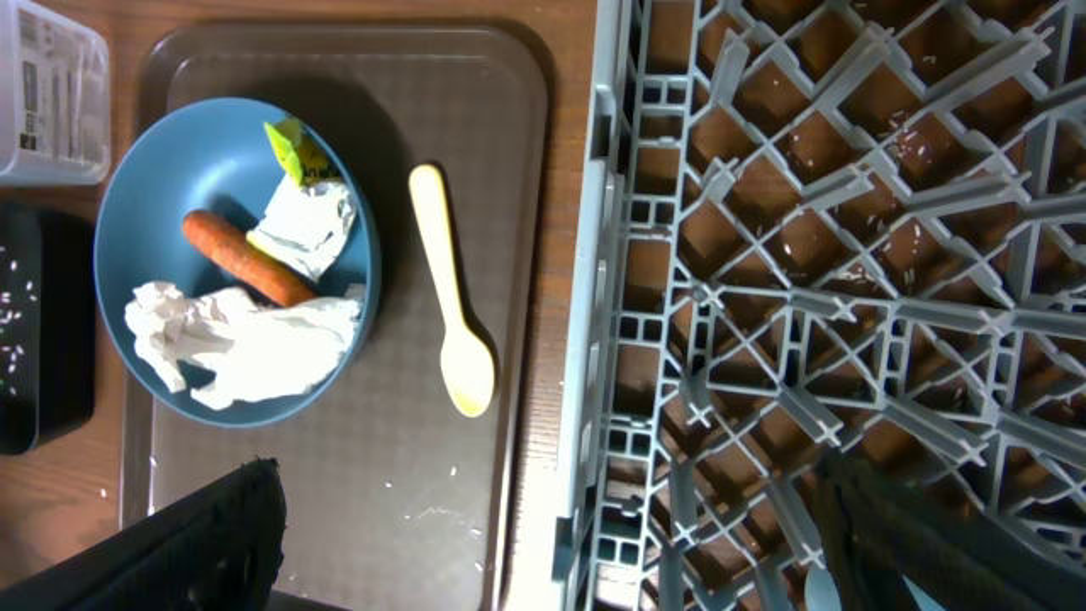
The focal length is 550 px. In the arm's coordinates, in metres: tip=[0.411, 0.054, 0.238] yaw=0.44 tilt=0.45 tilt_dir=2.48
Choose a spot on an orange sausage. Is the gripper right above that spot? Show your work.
Orange sausage: pixel (216, 238)
Going straight down, the gripper lands at: (625, 351)
Offset right in the picture ≈ -0.263 m
Offset up in the picture ≈ 0.068 m
Picture right, in the arm's axes = (cos(yaw), sin(yaw)) = (cos(0.44), sin(0.44)) = (0.905, 0.426)
Picture up, in the arm's axes = (-sin(yaw), cos(yaw)) = (-0.426, 0.905)
Move = offset right · picture right + offset up · picture up = -0.263 · (0.905, 0.426) + 0.068 · (-0.426, 0.905) = (-0.267, -0.050) m
Target = tip + move = (0.411, 0.054) + (-0.267, -0.050) = (0.144, 0.004) m
Length of the move = √((-0.267)² + (-0.050)²) = 0.272 m
Lined up (within 0.02 m)? 0.272 ≥ 0.02, so no
